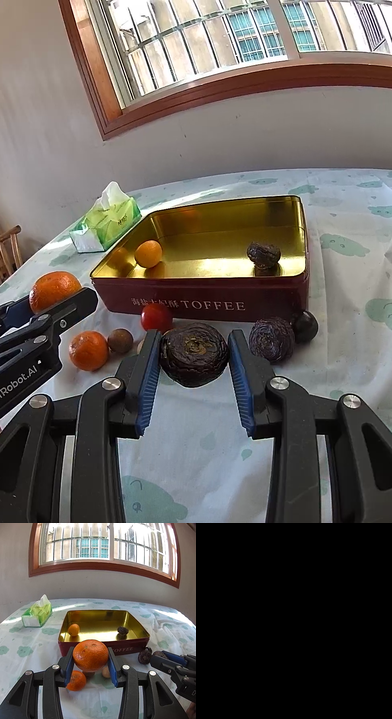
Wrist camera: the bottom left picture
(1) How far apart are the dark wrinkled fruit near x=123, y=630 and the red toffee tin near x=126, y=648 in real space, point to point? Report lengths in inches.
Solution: 3.0in
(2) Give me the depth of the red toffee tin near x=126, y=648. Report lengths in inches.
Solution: 8.5in
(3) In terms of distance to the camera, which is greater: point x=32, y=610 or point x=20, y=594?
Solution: point x=20, y=594
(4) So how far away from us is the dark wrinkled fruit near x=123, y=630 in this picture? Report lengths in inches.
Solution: 11.2in
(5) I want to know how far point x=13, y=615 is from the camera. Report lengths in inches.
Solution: 15.2in
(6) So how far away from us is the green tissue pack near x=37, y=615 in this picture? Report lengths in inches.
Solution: 11.4in
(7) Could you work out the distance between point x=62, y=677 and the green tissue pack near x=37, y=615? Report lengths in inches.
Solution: 12.0in
